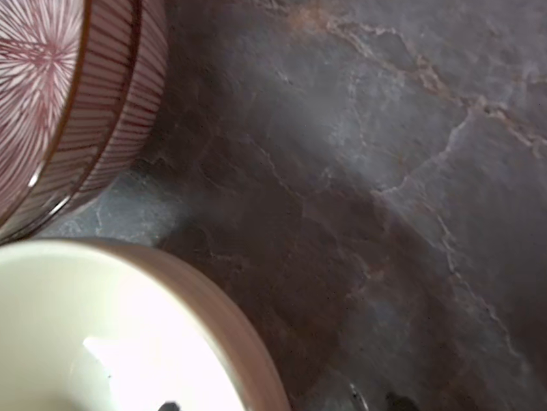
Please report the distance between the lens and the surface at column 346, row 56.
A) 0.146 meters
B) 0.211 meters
A
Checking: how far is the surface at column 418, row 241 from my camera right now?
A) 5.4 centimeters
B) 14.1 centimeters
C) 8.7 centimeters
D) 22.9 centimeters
B
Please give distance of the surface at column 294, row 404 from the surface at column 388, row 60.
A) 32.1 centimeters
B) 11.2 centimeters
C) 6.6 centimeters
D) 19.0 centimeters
B
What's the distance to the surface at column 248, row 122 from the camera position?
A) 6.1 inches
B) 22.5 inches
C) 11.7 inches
A
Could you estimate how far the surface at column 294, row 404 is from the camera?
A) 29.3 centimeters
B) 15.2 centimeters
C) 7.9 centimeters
B
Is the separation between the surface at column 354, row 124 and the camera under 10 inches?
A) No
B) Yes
B
